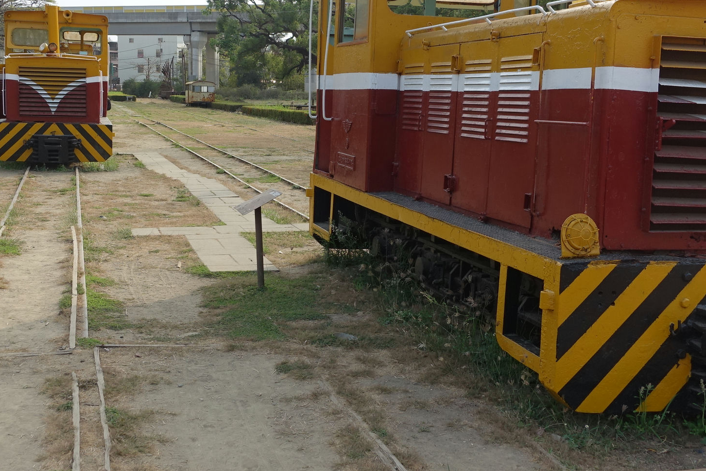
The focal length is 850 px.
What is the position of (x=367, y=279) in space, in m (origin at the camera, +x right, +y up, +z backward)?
(0.12, -0.40, -7.98)

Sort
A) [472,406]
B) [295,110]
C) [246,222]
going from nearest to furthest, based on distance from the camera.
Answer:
[472,406] < [246,222] < [295,110]

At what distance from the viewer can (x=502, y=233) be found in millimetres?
5236

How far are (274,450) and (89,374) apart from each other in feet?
5.41

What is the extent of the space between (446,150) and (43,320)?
345cm

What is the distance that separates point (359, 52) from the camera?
7.14 meters

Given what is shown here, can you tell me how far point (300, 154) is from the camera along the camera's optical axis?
23.1m

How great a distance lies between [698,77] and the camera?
4.38 meters

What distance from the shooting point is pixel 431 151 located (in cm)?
654

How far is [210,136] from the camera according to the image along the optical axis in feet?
97.9

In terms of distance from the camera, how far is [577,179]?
15.1ft

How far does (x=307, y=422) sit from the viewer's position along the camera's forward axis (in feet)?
15.9

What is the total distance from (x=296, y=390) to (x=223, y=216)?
735cm

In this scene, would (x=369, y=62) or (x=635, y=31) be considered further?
(x=369, y=62)

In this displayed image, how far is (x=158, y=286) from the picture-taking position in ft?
26.7

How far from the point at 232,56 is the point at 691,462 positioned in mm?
56434

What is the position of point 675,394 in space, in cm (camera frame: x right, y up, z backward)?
(168, -83, -459)

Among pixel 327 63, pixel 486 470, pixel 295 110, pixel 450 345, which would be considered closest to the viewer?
pixel 486 470

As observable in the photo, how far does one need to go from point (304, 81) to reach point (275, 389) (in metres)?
63.6

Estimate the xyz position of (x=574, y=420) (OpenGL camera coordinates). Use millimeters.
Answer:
(1195, -999, -4747)

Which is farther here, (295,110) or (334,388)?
(295,110)

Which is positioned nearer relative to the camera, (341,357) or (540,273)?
(540,273)

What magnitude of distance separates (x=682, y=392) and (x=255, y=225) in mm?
5646
